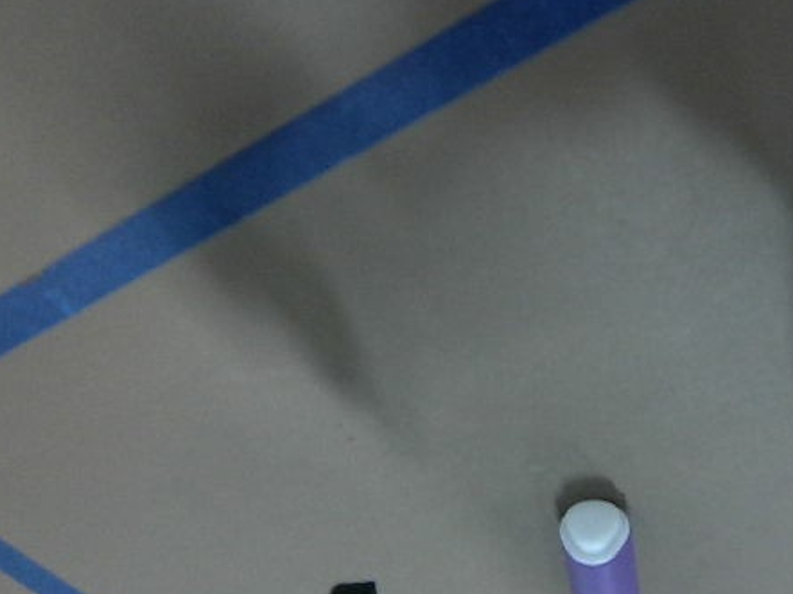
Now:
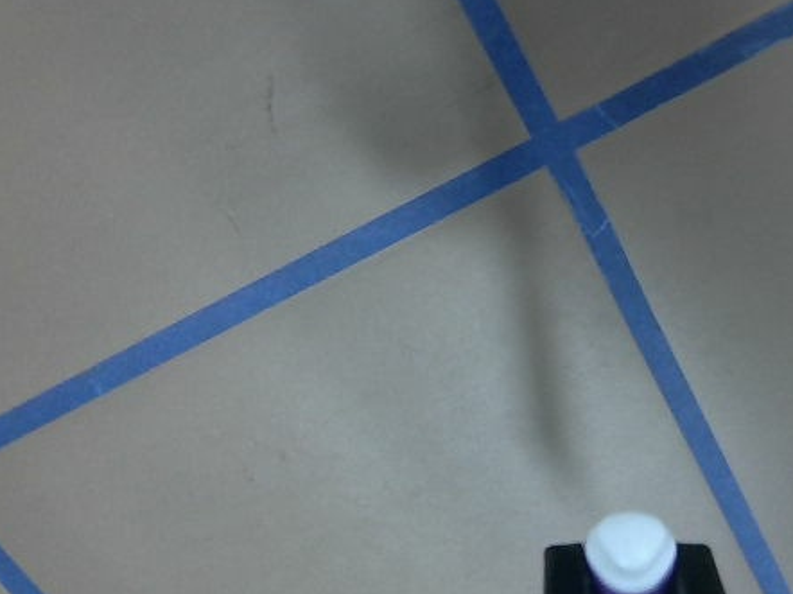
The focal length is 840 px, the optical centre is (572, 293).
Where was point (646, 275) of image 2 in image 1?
out of view
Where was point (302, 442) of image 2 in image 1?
[435, 385]
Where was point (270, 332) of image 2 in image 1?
[364, 209]
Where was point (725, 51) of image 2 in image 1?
out of view
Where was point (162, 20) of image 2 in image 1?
out of view
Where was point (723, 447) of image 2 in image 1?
out of view
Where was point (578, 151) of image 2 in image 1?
out of view
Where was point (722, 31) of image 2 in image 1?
out of view
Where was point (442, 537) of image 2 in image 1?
[662, 506]
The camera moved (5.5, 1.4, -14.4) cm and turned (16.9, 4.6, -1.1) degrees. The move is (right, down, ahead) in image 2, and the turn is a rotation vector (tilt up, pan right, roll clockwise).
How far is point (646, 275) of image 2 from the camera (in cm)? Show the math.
In image 1: out of view, so can't triangulate
Estimated depth ≈ 28.8 cm
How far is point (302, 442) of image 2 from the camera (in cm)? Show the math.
In image 1: (435, 385)
Lens distortion: small
Without the rotation = (435, 385) rotated by (-16.9, -4.6, 1.1) degrees = (346, 653)
Shift in y = 653 - 442 = 211 px
Pixels from centre = 653 - 293 = 360 px
Depth = (focal length * move down - pixels from centre * move ahead) / shift = (840 * 1.4 - 360 * (-14.4)) / 211 = (1176 - (-5184)) / 211 = 6360 / 211 = 30.1 cm
